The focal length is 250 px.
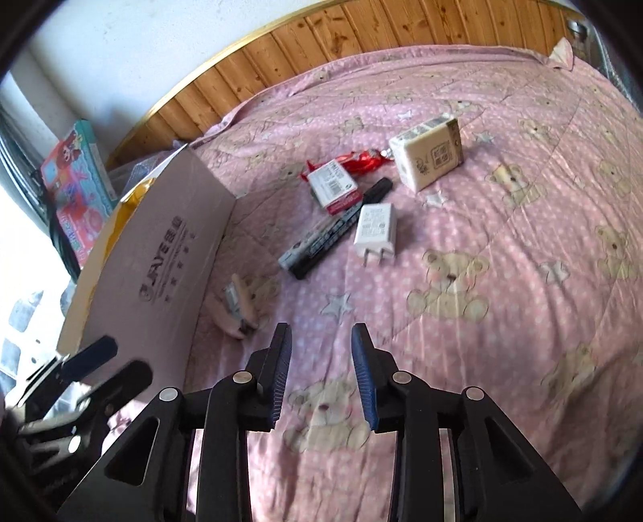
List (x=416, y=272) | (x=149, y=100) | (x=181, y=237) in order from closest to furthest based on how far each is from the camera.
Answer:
(x=416, y=272) < (x=181, y=237) < (x=149, y=100)

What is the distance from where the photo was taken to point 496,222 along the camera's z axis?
0.165 meters

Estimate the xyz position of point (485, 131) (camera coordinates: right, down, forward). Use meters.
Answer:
(0.206, -0.165, 0.219)

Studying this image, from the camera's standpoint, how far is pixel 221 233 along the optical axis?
0.322 m

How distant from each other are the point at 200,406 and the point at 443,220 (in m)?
0.209

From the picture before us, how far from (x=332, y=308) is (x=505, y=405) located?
0.487ft

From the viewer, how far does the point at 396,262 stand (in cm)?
19.0

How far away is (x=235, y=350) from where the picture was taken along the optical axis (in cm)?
21.0

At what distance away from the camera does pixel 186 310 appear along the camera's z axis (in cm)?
25.8

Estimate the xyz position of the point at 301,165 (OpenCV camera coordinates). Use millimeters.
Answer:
(-24, -143, 329)

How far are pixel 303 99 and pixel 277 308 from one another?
1.642ft

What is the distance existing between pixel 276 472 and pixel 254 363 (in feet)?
0.391

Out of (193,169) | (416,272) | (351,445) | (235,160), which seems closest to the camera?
(351,445)

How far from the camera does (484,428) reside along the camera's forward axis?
0.048m

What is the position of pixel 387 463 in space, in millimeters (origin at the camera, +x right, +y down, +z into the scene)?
(42, 121, 113)

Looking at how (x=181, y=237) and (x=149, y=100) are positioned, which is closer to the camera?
(x=181, y=237)

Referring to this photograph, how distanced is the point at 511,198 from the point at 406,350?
0.166 metres

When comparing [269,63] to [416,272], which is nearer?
[416,272]

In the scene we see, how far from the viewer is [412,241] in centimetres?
19.4

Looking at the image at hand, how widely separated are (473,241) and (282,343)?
162 millimetres

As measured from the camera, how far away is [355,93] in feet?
1.369

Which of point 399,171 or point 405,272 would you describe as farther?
point 399,171

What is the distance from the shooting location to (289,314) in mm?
208
